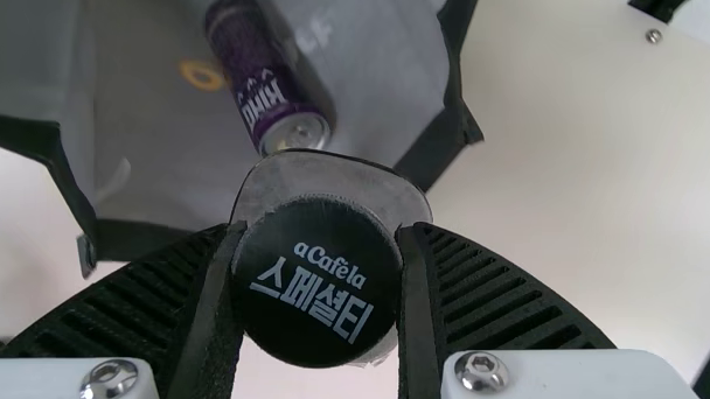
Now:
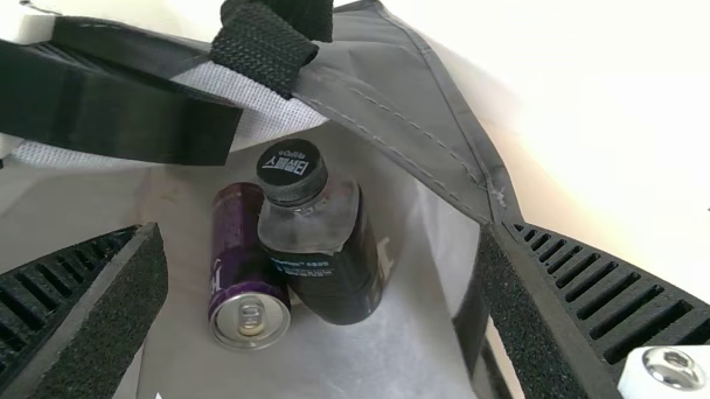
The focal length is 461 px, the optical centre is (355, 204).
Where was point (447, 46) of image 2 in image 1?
out of view
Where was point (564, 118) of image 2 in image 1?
out of view
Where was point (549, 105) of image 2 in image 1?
out of view
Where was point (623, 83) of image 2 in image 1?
out of view
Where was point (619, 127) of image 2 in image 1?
out of view
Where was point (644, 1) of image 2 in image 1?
out of view
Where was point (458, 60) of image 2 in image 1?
out of view
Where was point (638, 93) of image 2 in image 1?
out of view
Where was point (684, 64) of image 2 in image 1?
out of view
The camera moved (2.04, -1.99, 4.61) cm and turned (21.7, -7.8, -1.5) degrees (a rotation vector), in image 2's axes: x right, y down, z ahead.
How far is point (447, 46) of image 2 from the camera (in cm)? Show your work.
Match in image 1: out of view, so can't triangulate
Depth ≈ 44.2 cm
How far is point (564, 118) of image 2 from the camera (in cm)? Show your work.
Match in image 1: out of view, so can't triangulate
Depth ≈ 41.1 cm
